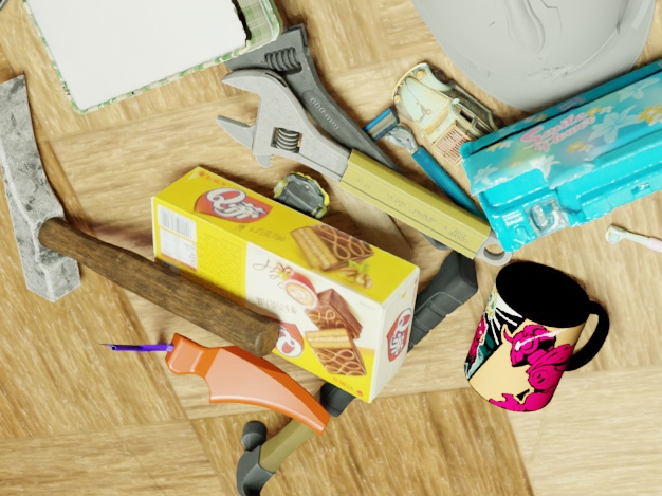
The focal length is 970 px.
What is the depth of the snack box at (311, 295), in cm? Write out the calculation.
Edges: (151, 213), (407, 343)
Real size ~ 24.2 cm
Apparent size = sqrt((407 - 151)**2 + (343 - 213)**2) = 287 px
Depth = focal length * real size / apparent size = 970 * 24.2 / 287 = 81.8 cm
